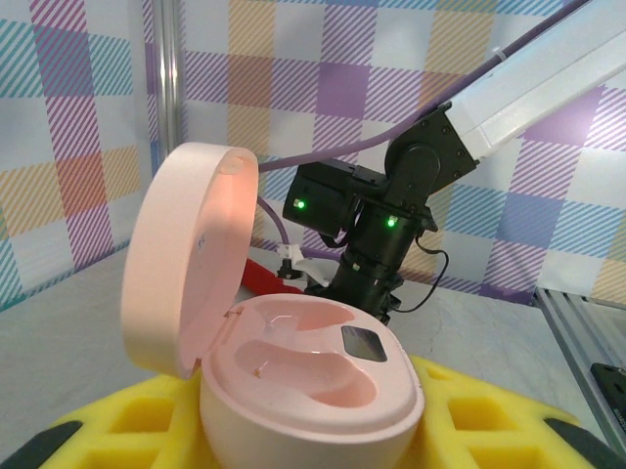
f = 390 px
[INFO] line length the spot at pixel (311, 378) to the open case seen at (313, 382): 1 millimetre
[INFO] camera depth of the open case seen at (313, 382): 66 millimetres
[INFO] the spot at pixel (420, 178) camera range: 309 millimetres
